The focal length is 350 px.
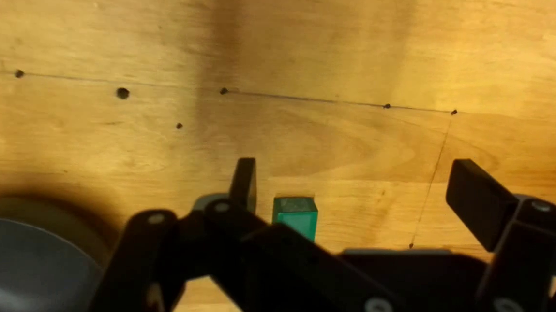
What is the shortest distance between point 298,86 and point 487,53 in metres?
0.16

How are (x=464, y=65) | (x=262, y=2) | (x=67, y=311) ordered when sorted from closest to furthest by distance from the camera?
1. (x=262, y=2)
2. (x=464, y=65)
3. (x=67, y=311)

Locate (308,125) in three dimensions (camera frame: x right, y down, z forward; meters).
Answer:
(0.026, -0.025, 0.298)

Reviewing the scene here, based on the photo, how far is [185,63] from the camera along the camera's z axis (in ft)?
0.87

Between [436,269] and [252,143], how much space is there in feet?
0.73

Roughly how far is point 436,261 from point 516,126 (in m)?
0.30

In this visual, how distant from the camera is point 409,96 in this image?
0.979 feet

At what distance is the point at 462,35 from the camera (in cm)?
28.3

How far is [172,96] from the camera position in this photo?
0.900 feet

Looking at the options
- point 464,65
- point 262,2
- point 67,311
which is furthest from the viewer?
point 67,311

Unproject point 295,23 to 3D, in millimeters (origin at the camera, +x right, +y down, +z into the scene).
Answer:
(13, -99, 264)

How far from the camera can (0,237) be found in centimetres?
30.4

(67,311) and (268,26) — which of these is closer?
(268,26)

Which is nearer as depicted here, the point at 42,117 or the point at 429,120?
the point at 42,117

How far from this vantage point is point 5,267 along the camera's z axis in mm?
314

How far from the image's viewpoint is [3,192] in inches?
11.27

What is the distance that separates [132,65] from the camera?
0.861 ft

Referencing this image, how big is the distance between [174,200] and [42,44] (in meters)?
0.15

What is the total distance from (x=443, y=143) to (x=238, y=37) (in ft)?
0.67

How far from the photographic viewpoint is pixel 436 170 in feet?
1.08

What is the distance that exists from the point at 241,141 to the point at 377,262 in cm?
21.7

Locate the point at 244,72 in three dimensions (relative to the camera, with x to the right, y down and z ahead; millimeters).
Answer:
(-26, -64, 274)
